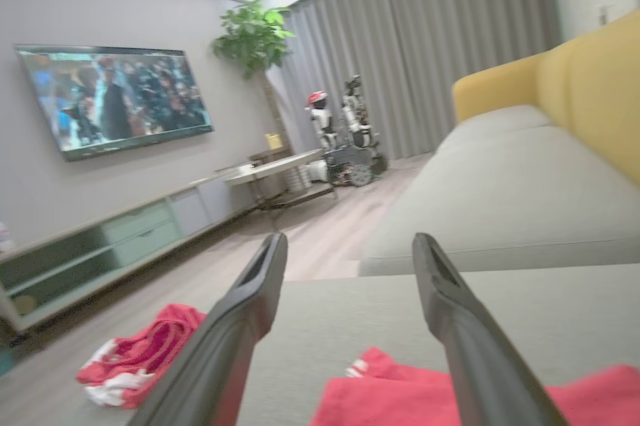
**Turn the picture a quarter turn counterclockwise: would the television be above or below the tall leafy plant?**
below

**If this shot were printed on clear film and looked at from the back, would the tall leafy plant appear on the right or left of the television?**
left

